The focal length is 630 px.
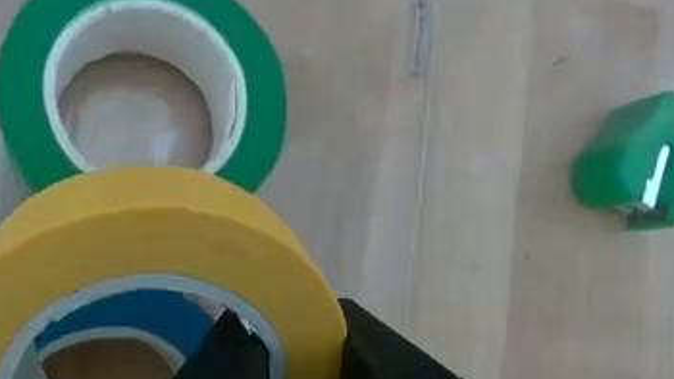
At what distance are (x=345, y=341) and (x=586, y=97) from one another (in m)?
0.14

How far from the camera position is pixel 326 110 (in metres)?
0.17

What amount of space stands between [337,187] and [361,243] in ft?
0.05

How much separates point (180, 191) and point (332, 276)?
8.4cm

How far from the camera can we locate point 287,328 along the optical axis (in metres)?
0.09

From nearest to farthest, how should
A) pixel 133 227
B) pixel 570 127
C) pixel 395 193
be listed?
1. pixel 133 227
2. pixel 395 193
3. pixel 570 127

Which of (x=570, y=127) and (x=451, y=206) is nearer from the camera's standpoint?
(x=451, y=206)

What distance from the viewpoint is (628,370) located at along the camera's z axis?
0.627 feet

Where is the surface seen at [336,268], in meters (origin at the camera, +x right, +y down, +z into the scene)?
(-0.001, 0.020, 0.161)

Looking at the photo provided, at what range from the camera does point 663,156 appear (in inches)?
7.67

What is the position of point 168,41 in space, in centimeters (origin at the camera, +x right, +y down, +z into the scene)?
(-4.0, -3.5, 14.5)

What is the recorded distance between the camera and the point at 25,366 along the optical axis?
8.1cm

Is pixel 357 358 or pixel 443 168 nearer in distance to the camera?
pixel 357 358

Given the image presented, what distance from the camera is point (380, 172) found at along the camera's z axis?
17.2 cm

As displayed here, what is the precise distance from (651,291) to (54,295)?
7.10 inches

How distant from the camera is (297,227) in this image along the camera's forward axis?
0.522 feet

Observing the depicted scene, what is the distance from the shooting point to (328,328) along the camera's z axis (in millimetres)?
88

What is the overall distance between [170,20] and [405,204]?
0.256 feet

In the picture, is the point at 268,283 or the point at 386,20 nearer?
the point at 268,283

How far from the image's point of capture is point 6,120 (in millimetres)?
122

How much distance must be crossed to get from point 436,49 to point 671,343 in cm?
11.1

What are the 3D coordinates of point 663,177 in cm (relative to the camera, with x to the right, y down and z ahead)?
(9.2, -0.3, 19.5)

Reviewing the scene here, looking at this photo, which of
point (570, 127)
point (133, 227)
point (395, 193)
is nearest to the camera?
point (133, 227)
